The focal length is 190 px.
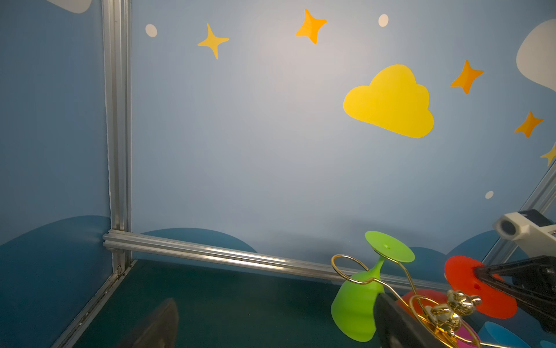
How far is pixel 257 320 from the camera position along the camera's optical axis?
469 mm

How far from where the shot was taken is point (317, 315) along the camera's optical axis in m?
0.53

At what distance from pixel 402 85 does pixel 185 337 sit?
70.1cm

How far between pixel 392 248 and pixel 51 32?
594 mm

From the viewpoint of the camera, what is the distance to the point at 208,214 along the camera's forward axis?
1.745 ft

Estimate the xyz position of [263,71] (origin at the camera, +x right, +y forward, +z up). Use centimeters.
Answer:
(-2.2, 42.0, 24.5)

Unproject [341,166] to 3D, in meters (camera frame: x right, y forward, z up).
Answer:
(0.180, 0.518, 0.065)

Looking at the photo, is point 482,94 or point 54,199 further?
point 482,94

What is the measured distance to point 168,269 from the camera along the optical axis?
0.52 metres

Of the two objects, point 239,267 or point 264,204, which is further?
point 239,267

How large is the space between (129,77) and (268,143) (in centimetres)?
31.4

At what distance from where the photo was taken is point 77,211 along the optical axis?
0.40 m

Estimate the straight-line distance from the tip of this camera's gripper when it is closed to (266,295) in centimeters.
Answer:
49.0

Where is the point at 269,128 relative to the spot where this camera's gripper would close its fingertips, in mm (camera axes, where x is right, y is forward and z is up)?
(-10, 371, 195)

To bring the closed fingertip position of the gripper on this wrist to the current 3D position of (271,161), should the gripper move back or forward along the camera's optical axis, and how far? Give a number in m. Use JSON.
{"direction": "forward", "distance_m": 0.401}

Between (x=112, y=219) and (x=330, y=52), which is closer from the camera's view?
(x=330, y=52)

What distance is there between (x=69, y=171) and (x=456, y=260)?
2.207 ft

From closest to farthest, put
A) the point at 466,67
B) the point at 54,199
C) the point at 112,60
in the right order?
the point at 54,199
the point at 112,60
the point at 466,67

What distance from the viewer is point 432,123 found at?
1.631 feet

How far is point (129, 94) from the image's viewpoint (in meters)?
0.41

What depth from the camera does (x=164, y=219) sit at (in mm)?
525

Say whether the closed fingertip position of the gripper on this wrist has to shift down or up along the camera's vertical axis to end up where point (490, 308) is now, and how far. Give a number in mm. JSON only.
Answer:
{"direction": "down", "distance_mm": 78}

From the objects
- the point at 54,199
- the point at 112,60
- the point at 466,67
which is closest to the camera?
the point at 54,199

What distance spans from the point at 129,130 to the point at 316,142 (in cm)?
43.5

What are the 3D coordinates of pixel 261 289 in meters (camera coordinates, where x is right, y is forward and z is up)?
(-0.033, 0.548, -0.250)

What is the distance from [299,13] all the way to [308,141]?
0.24 meters

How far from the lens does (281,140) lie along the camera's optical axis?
0.48m
